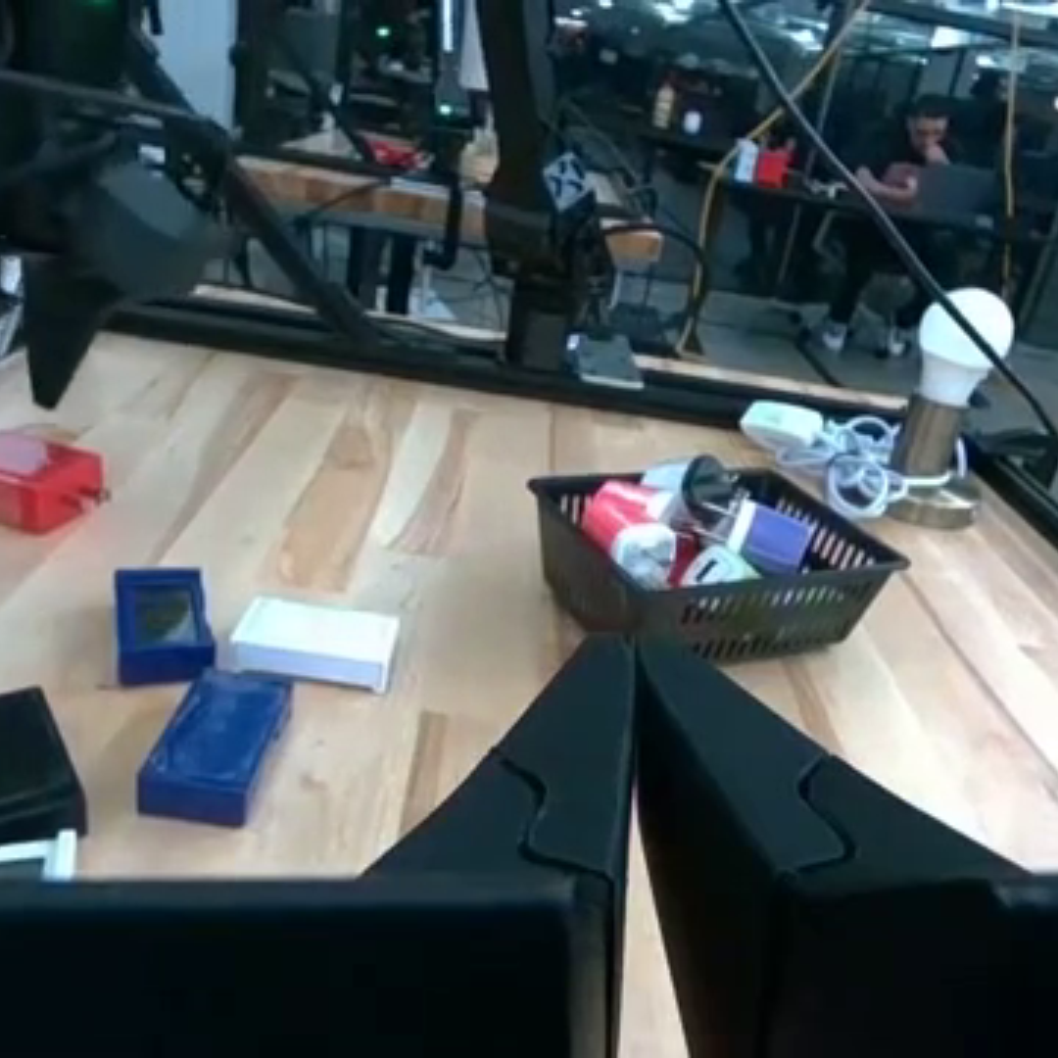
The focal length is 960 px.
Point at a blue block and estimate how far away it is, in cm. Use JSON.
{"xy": [201, 765], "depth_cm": 30.6}
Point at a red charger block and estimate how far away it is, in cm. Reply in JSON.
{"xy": [19, 480], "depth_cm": 43.7}
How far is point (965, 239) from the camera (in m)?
4.243
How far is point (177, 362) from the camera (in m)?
0.692
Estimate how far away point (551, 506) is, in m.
0.450
